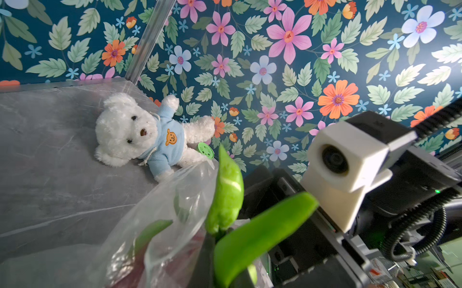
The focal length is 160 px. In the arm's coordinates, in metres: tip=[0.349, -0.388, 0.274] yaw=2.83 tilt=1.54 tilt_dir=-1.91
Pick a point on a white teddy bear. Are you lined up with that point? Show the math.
White teddy bear: pixel (133, 134)
Going straight down, the gripper lands: below the picture
Gap right in the picture ≈ -0.110 m
Gap up in the picture ≈ 0.238 m
Picture right, in the arm's axes = (cos(yaw), sin(yaw)) = (cos(2.83), sin(2.83)) = (-0.952, 0.307)
Picture up, in the arm's axes = (-sin(yaw), cos(yaw)) = (-0.307, -0.952)
Move = gap right · picture right + gap up · picture up = -0.110 · (-0.952, 0.307) + 0.238 · (-0.307, -0.952) = (0.032, -0.260) m
New position = tip + move = (0.349, -0.388) + (0.032, -0.260) = (0.381, -0.648) m
Distance to move = √(0.032² + (-0.260)²) = 0.262 m
Lined up (within 0.02 m)? 0.262 ≥ 0.02, so no
